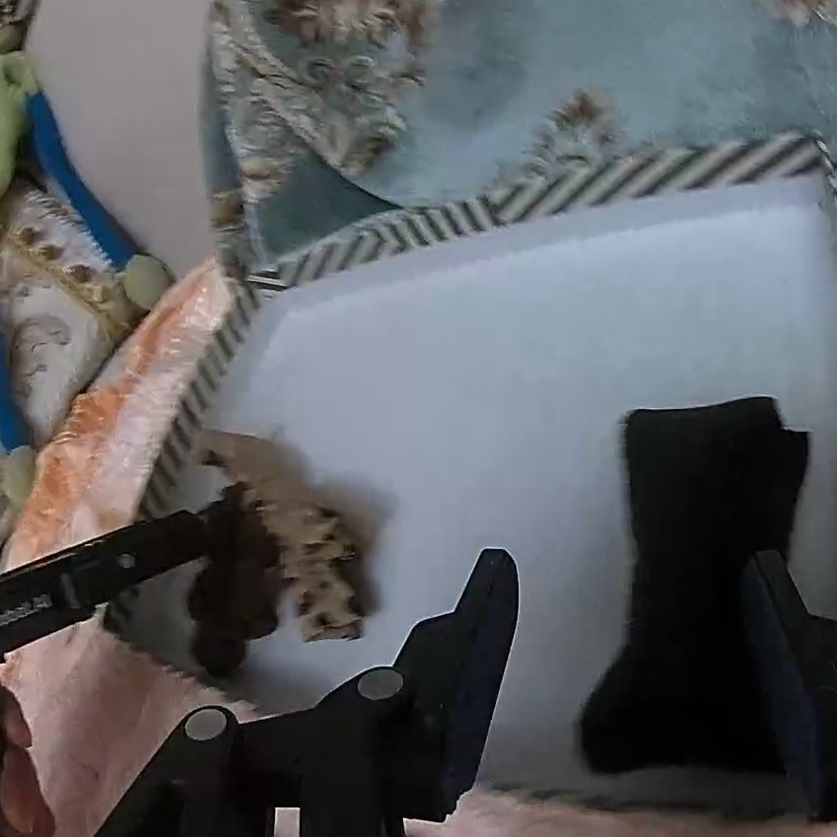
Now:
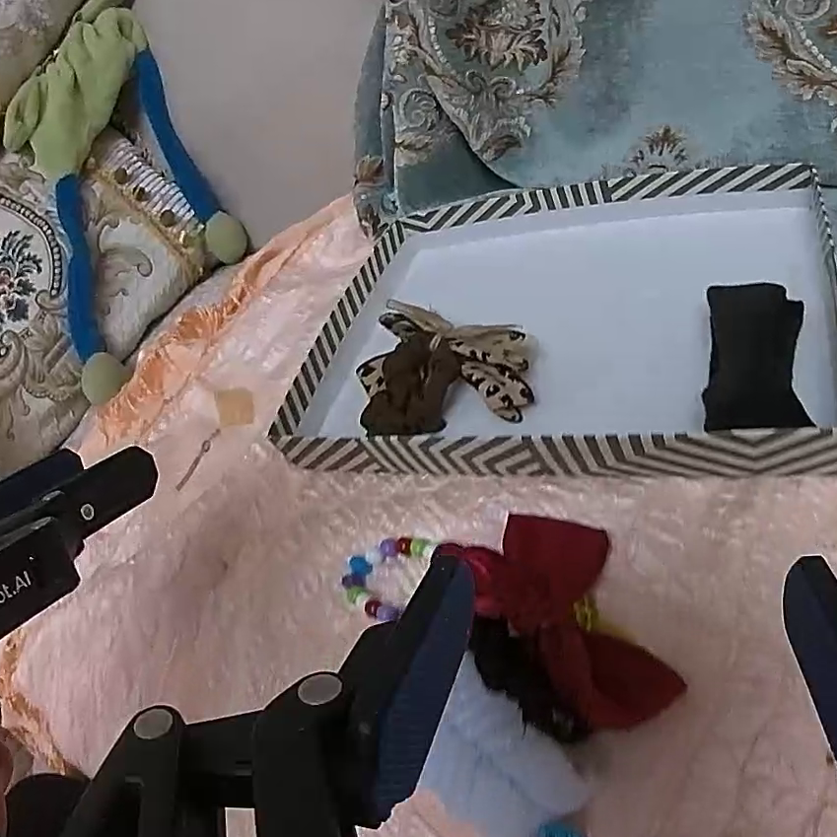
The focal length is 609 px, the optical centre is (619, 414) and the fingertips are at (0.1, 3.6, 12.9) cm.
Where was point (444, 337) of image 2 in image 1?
[257, 498]
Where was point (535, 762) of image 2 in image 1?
out of view
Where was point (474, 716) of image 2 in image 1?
out of view
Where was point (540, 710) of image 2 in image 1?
out of view
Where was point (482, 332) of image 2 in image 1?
[295, 499]
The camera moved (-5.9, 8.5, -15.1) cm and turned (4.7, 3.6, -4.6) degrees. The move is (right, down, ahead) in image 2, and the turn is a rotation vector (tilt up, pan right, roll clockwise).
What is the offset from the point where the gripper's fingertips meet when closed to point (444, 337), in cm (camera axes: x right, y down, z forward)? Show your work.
In image 1: (257, 498)
Lens distortion: too large to triangulate
Estimated depth ≈ 35.3 cm
Right of the camera ≈ -10.6 cm
Down from the camera ≈ -4.6 cm
From the fingertips = (right, down, depth) - fingertips = (-10.6, -4.6, 35.3) - (0.1, 3.6, 12.9) = (-10.7, -8.2, 22.4) cm
Between the fingers? no
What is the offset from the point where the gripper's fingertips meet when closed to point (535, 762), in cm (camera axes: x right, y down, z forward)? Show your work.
In image 1: out of view, so can't triangulate
Estimated depth ≈ 17.6 cm
Right of the camera ≈ -2.8 cm
Down from the camera ≈ 11.5 cm
From the fingertips = (right, down, depth) - fingertips = (-2.8, 11.5, 17.6) - (0.1, 3.6, 12.9) = (-2.9, 7.9, 4.7) cm
Between the fingers? no
